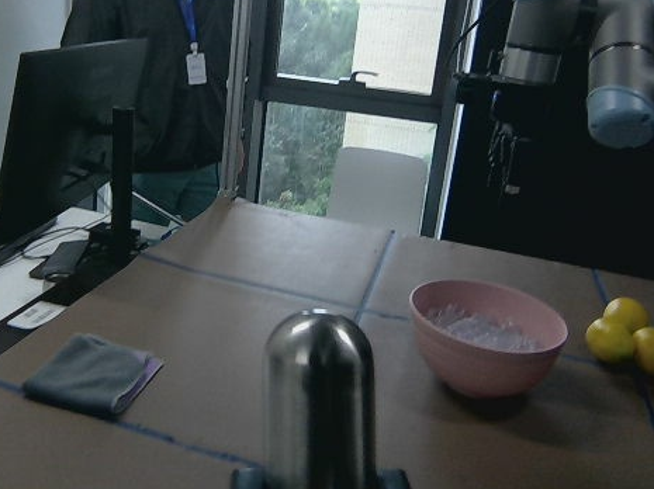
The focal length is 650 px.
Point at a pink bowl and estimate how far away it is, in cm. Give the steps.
Location: (477, 370)
Endpoints: (417, 338), (566, 338)
Size in pixels = 566 - 417 = 149 px
Real size: about 18.3 cm
Distance = focal length * real size / size in pixels = 650 * 18.3 / 149 = 79.8 cm
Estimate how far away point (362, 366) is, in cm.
14.5
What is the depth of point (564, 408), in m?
0.816
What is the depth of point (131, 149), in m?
1.261
